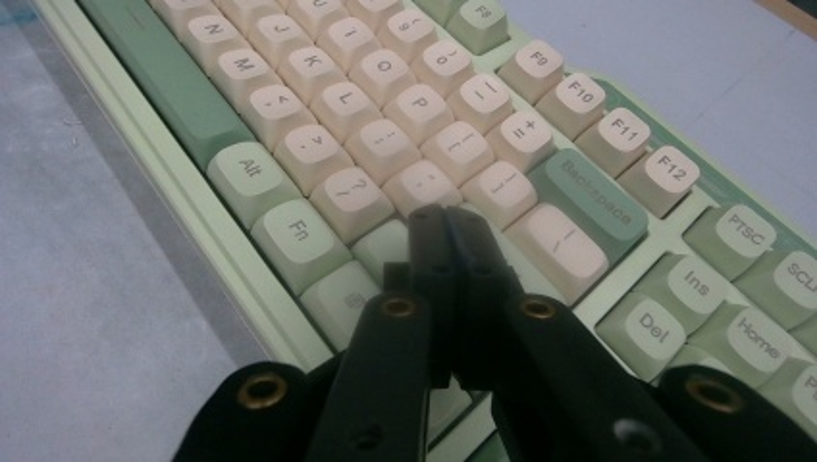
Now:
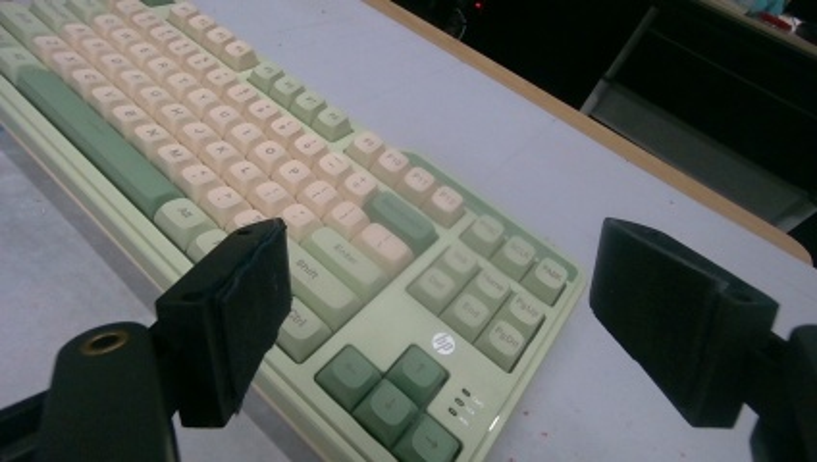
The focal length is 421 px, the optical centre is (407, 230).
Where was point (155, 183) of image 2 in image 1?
[211, 115]
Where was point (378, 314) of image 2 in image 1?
hidden
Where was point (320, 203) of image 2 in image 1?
[461, 161]
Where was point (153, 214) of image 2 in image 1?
[206, 167]
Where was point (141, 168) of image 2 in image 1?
[193, 87]
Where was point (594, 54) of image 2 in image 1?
out of view
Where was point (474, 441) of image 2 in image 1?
out of view
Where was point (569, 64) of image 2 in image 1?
out of view
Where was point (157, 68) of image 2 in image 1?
out of view
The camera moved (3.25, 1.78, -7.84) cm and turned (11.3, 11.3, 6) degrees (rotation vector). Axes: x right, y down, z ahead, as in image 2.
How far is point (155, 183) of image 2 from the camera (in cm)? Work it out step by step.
Match in image 1: (211, 115)
Lens distortion: small
Without the rotation = (211, 115) rotated by (-11.3, -11.3, -6) degrees = (98, 220)
Shift in x = 98 - 155 = -57 px
Pixels from centre = 98 - 407 = -309 px
Depth = (focal length × move right - pixels from centre × move ahead) / shift = (421 × 3.25 - (-309) × (-7.84)) / (-57) = (1368.25 - 2422.56) / (-57) = -1054.31 / (-57) = 18.5 cm
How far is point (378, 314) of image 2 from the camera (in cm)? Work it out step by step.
Match in image 1: hidden, so can't triangulate
Estimated depth ≈ 18.0 cm
